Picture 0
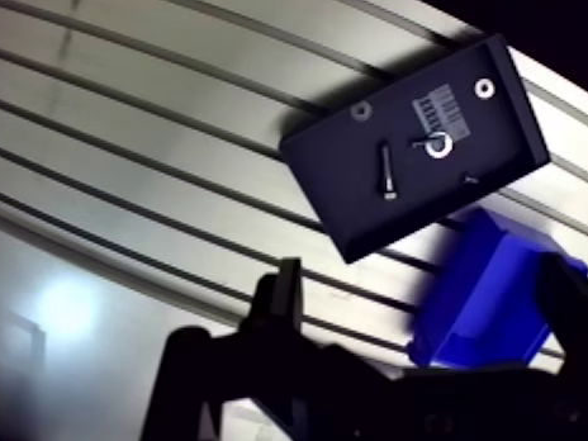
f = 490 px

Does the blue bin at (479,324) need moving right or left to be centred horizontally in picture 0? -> left
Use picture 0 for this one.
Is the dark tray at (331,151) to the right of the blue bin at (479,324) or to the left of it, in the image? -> left
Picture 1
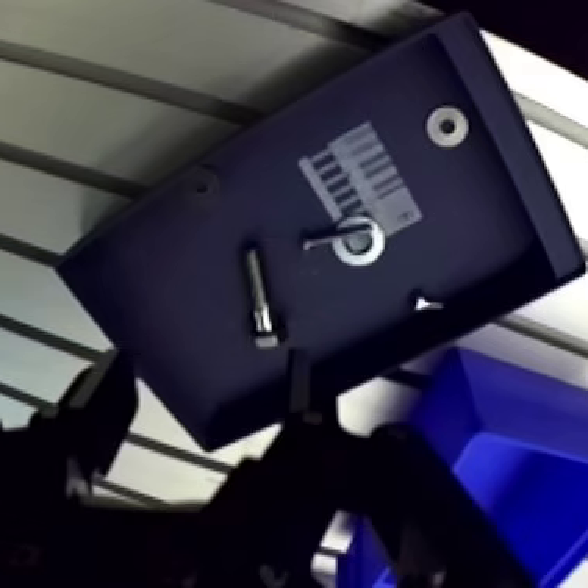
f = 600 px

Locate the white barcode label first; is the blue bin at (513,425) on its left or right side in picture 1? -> right
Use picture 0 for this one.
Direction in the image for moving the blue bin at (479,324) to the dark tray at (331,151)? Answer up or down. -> up
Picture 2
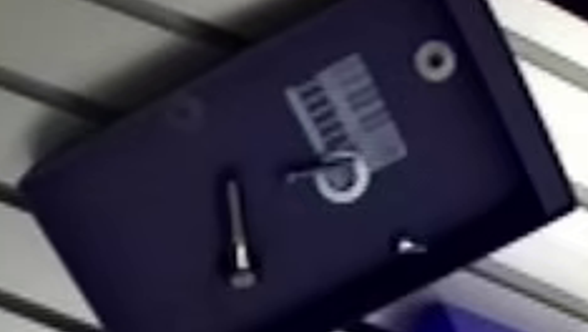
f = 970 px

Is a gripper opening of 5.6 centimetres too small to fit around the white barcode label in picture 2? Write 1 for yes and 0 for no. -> 0
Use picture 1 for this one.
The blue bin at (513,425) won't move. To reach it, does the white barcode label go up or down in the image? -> down
